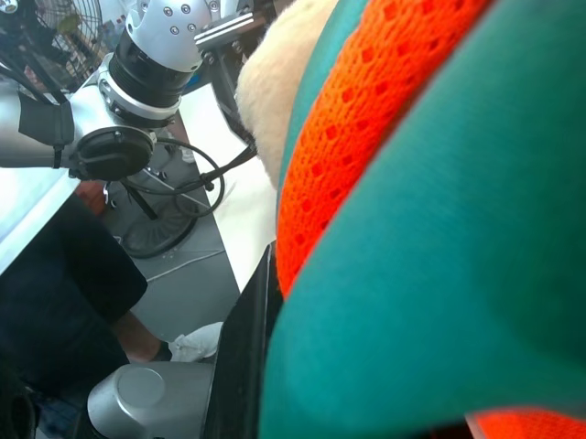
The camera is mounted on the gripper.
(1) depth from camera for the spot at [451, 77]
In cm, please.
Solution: 5.1 centimetres
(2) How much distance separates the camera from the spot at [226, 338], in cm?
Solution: 6.8 centimetres
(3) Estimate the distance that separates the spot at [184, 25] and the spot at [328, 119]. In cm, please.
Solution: 21.2 centimetres
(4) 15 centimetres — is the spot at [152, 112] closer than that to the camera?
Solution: no
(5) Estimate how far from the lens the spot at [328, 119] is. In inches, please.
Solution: 2.3 inches
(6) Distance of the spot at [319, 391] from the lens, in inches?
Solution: 2.1 inches
